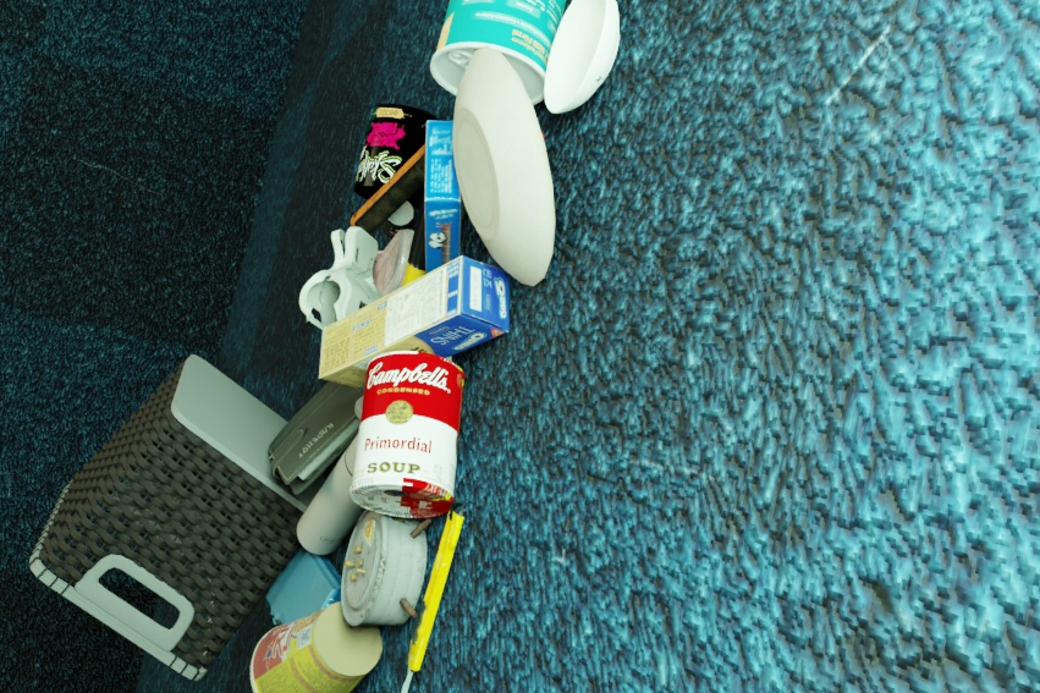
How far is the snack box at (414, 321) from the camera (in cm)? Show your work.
Edge pixels: (319, 362), (508, 284)
Actual size parallel to the image plane ≈ 17.7 cm
Size in pixels = √((508 - 319)² + (362 - 284)²) = 204 px
Focal length ≈ 1120 px
Distance from the camera = focal length · actual size / size in pixels = 1120 · 17.7 / 204 = 97.2 cm
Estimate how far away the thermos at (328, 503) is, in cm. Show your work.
Edge pixels: (360, 442), (297, 537)
Actual size parallel to the image plane ≈ 11.9 cm
Size in pixels = √((360 - 297)² + (537 - 442)²) = 114 px
Distance from the camera = focal length · actual size / size in pixels = 1120 · 11.9 / 114 = 116.9 cm
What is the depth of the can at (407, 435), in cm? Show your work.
Edge pixels: (415, 351), (399, 517)
Actual size parallel to the image plane ≈ 14.1 cm
Size in pixels = √((415 - 399)² + (517 - 351)²) = 167 px
Distance from the camera = focal length · actual size / size in pixels = 1120 · 14.1 / 167 = 94.6 cm
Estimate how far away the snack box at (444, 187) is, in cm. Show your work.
Edge pixels: (440, 120), (439, 265)
Actual size parallel to the image plane ≈ 13.3 cm
Size in pixels = √((440 - 439)² + (265 - 120)²) = 145 px
Distance from the camera = focal length · actual size / size in pixels = 1120 · 13.3 / 145 = 102.7 cm
